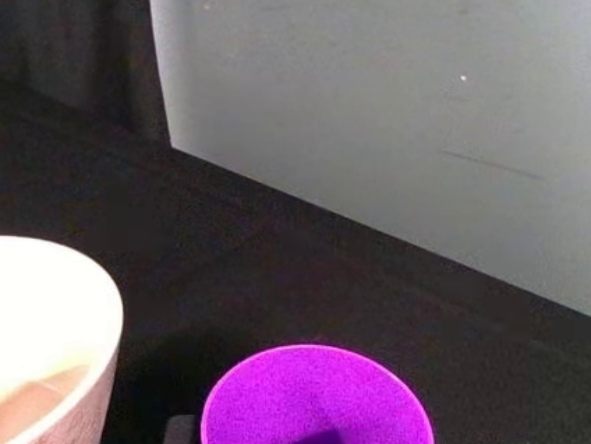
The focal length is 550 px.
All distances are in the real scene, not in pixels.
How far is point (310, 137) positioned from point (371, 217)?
0.144 m

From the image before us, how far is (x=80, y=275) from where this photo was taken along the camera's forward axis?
228mm

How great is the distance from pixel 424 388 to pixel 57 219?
0.940ft

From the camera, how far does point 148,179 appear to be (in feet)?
1.516

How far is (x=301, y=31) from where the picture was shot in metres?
0.737

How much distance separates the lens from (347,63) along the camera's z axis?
2.340ft

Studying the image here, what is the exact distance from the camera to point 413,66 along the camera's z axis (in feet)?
2.169

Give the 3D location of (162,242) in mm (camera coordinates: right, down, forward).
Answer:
(-94, 14, 381)

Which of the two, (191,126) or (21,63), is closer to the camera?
(21,63)

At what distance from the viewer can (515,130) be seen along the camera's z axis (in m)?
0.619

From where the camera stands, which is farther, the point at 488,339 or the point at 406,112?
the point at 406,112

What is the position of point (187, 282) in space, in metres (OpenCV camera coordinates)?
(-0.069, 0.038, 0.344)

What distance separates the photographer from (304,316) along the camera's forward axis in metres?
0.322

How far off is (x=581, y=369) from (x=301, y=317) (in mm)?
151

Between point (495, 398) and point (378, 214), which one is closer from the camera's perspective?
point (495, 398)

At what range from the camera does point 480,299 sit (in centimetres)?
34.0

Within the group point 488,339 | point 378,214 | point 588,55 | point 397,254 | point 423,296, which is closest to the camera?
point 488,339

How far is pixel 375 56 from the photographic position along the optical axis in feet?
2.248

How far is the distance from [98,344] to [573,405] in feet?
0.747

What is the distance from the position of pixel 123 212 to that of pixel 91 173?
79 mm

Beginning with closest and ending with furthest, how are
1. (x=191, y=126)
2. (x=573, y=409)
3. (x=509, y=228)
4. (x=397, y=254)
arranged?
(x=573, y=409), (x=397, y=254), (x=509, y=228), (x=191, y=126)

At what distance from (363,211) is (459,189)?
14.9 cm

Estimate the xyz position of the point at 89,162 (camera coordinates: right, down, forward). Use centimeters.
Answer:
(-18.6, -5.4, 48.6)
